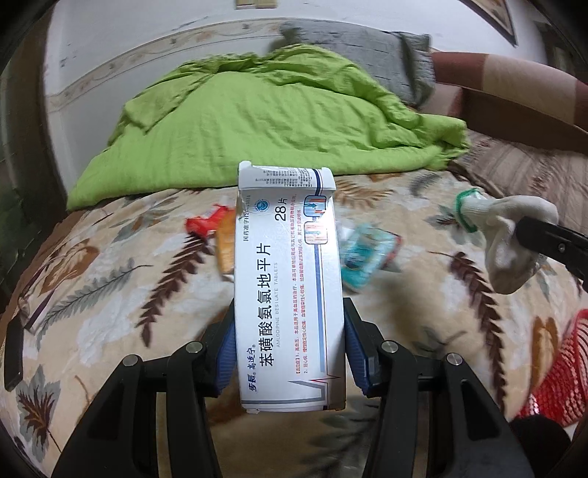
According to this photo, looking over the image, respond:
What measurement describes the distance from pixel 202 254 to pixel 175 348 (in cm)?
14.6

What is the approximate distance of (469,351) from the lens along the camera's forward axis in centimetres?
14.8

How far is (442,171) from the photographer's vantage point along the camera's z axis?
1.858ft

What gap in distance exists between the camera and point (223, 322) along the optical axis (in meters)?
0.093

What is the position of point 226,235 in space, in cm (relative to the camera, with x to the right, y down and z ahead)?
(-8.3, -1.2, 27.7)

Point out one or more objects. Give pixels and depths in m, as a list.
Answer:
- tablet box [290,287]: 0.100 m

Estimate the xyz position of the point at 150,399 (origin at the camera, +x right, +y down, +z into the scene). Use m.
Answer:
(-0.051, 0.056, 0.055)

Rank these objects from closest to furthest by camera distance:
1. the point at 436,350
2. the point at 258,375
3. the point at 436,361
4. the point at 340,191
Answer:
the point at 436,361
the point at 258,375
the point at 436,350
the point at 340,191

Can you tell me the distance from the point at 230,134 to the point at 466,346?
1.952 ft

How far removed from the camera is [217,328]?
90mm

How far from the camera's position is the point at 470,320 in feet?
0.570

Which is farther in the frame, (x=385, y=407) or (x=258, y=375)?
(x=258, y=375)

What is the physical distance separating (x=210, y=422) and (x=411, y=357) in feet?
0.483

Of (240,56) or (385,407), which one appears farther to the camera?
(240,56)

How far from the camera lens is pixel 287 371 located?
0.088m

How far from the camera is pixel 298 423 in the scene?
12.3cm

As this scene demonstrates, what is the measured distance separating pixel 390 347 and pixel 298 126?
0.585 metres

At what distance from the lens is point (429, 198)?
415 mm
